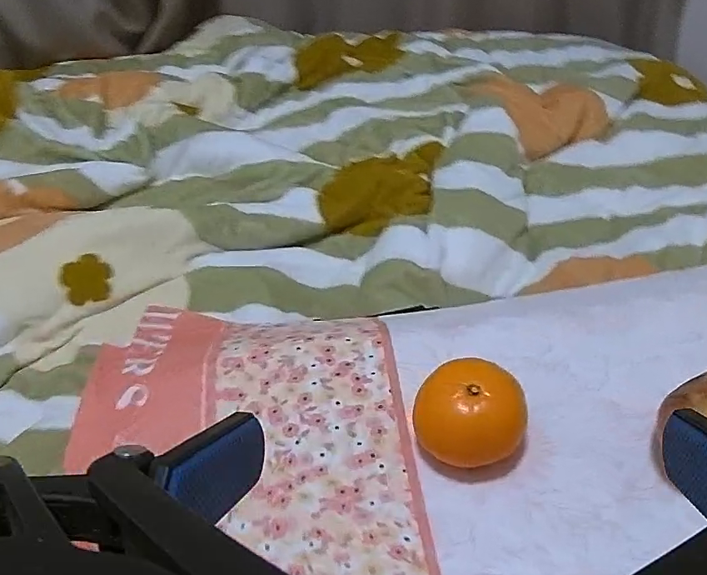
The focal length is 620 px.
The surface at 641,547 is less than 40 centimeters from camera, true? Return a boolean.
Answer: true
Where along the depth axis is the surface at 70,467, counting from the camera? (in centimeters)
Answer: 31.2
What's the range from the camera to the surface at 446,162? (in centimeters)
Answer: 80.8
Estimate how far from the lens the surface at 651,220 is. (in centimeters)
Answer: 74.3
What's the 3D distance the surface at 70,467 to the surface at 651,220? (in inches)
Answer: 28.4
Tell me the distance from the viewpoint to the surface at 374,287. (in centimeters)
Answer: 64.2
